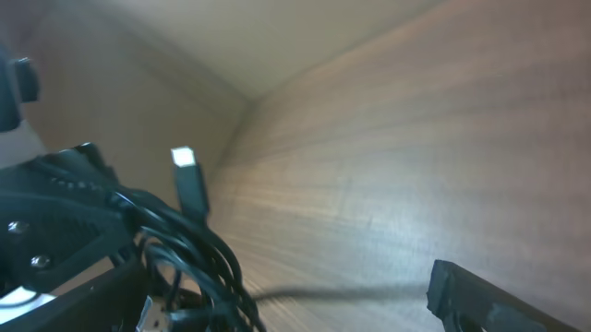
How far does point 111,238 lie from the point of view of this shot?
It's roughly 13.8 centimeters from the lens.

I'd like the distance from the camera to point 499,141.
29.8 centimeters, roughly.

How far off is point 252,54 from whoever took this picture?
Close to 83.0 centimeters.

